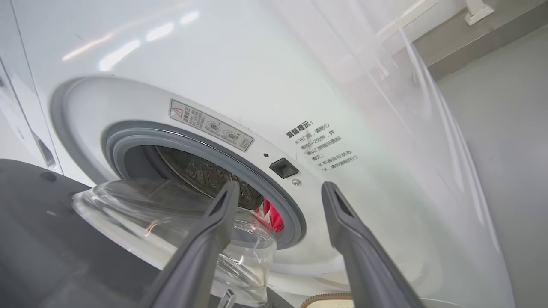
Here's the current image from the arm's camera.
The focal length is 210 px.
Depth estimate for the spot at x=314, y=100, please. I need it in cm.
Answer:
12.1 centimetres.
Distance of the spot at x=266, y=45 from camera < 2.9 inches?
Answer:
No.
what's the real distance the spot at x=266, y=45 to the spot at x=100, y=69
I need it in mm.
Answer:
142 millimetres.
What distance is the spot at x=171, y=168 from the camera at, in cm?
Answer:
44.8 centimetres.
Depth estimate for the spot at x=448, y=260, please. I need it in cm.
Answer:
20.0 centimetres.
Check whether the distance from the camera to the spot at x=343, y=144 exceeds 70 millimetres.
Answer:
Yes.
